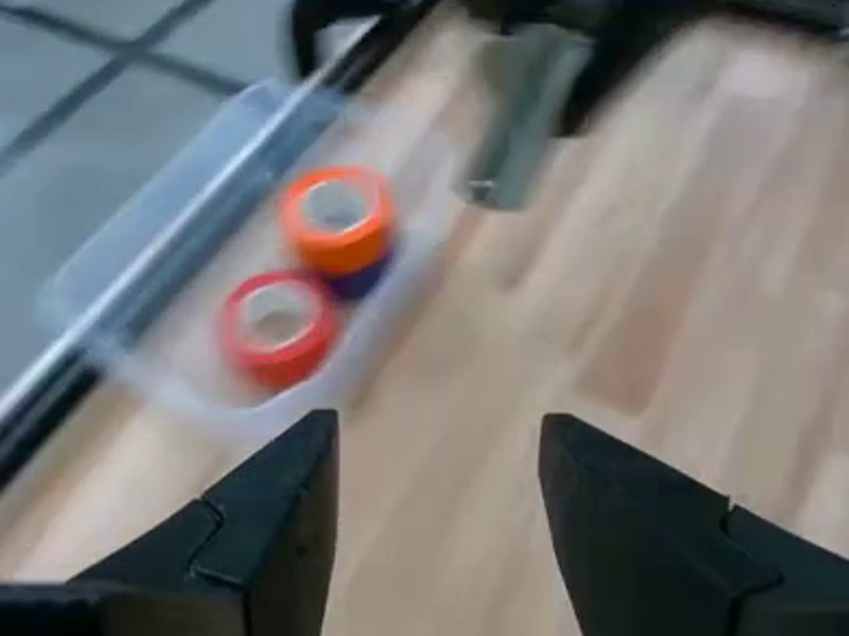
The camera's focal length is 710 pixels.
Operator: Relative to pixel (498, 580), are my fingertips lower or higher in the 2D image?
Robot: higher
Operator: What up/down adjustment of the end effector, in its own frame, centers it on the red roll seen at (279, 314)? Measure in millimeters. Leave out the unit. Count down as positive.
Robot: 74
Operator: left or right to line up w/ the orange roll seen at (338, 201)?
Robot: left
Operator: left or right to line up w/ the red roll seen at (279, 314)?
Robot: left
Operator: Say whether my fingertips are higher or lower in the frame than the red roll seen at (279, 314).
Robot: lower
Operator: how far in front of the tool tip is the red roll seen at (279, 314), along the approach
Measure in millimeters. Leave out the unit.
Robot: 295
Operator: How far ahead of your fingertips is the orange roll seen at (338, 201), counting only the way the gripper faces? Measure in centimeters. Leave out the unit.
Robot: 31.9
